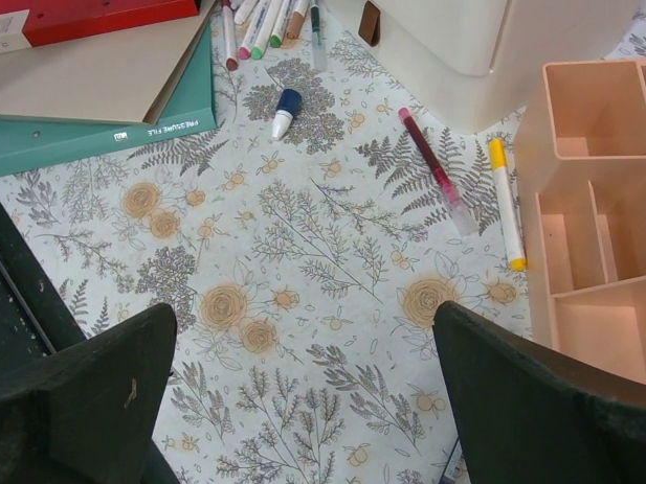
**If a marble started at the yellow-ended marker at [507, 205] and rolled straight toward the right edge of the photo, would it cross the photo's centre line?**
No

**Going by the picture, should the peach organizer at [633, 210] be shifted left or right to make it more off-centre?**
Right

**If the image were mistakenly rotated a full 360 degrees, which side of centre would the yellow-ended marker at [507, 205] land on, left or right?**
Right

